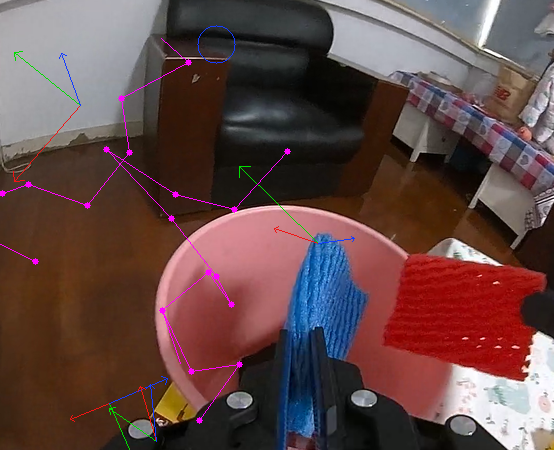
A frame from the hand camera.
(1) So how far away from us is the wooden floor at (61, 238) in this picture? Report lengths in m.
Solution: ~0.888 m
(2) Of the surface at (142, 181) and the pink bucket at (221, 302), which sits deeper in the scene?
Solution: the surface at (142, 181)
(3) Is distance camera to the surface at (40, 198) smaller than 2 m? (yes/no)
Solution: yes
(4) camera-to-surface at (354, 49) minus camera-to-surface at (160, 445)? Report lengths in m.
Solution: ~1.619 m
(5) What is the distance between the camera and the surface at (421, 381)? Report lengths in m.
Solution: ~0.209 m
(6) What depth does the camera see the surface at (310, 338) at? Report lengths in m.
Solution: ~0.109 m
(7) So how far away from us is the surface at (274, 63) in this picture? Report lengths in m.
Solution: ~1.275 m
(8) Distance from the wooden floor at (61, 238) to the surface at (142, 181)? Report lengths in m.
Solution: ~0.422 m
